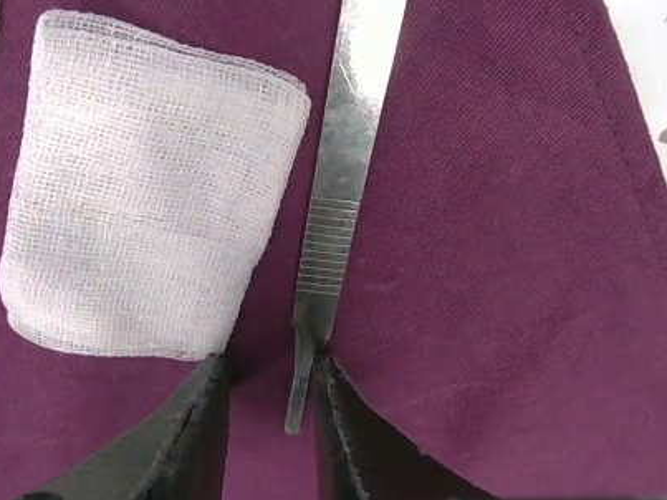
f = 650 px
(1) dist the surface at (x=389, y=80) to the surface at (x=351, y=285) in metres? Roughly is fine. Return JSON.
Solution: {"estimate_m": 0.04}
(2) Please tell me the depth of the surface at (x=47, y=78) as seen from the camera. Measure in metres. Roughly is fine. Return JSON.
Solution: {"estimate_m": 0.11}
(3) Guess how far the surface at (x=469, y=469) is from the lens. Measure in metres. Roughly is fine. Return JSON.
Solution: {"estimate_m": 0.17}
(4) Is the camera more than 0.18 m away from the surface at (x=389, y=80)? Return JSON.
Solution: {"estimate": false}
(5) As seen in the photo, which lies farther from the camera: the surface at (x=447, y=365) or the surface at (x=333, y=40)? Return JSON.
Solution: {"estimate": "surface at (x=447, y=365)"}
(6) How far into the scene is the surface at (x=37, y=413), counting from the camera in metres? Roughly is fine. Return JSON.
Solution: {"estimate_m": 0.15}
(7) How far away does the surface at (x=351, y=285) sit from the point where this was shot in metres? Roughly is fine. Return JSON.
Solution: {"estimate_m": 0.14}
